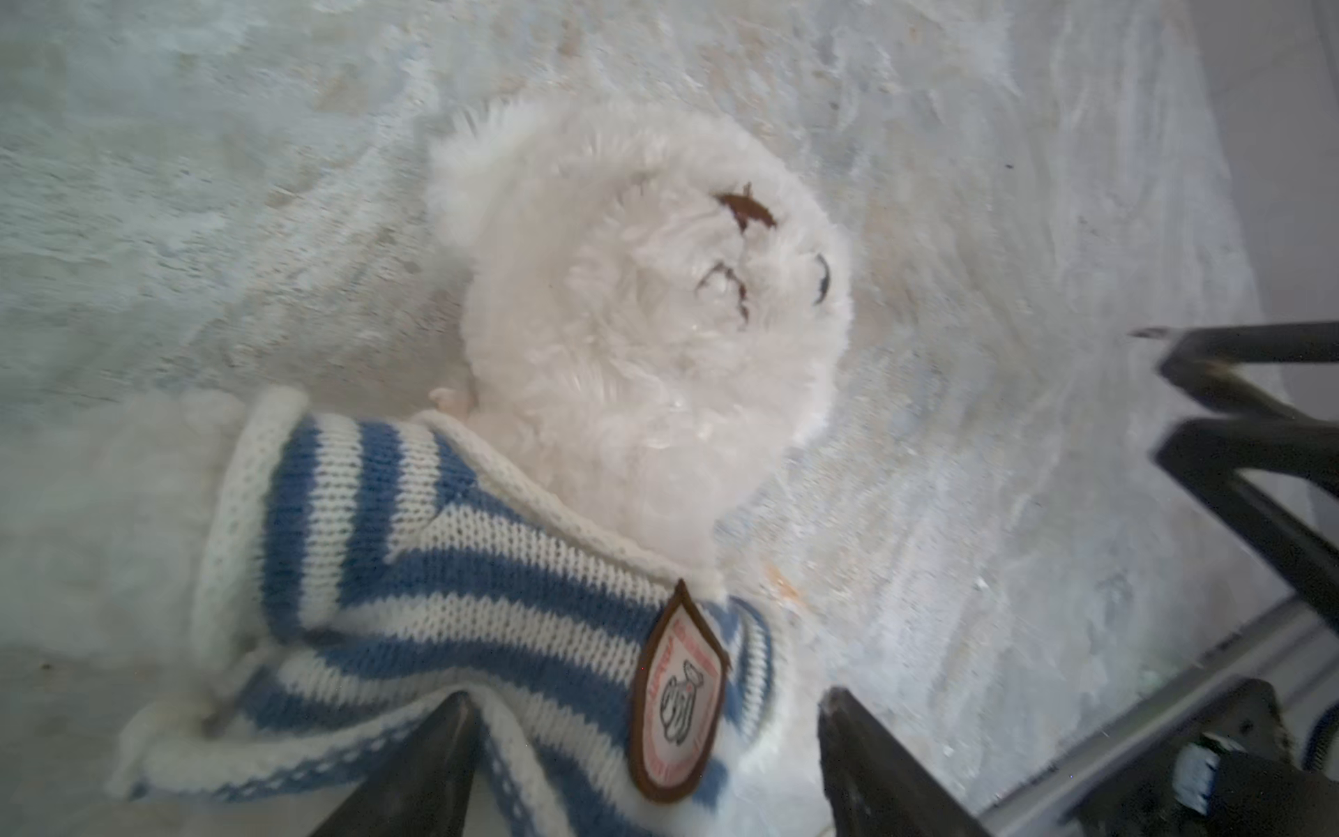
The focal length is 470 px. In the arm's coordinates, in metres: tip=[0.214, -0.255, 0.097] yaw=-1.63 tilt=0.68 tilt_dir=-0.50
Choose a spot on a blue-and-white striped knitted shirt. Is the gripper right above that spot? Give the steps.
Blue-and-white striped knitted shirt: at (434, 573)
Where the gripper would land: (639, 713)
Offset right in the image: about -0.041 m
Offset up in the image: about 0.027 m
Image right, in the arm's axes = (cos(yaw), sin(yaw)) = (cos(-1.63), sin(-1.63)) = (-0.059, -0.998)
Image up, in the arm's axes = (-sin(yaw), cos(yaw)) = (0.998, -0.059)
Move = offset right * image right + offset up * image up = -0.041 * (-0.059, -0.998) + 0.027 * (0.998, -0.059) = (0.029, 0.039) m
Goal = tip + move = (0.214, -0.255) + (0.029, 0.039) = (0.243, -0.216) m
Length of the move = sqrt(0.029^2 + 0.039^2) = 0.049 m
Lined up (within 0.02 m)? 0.049 >= 0.02, so no
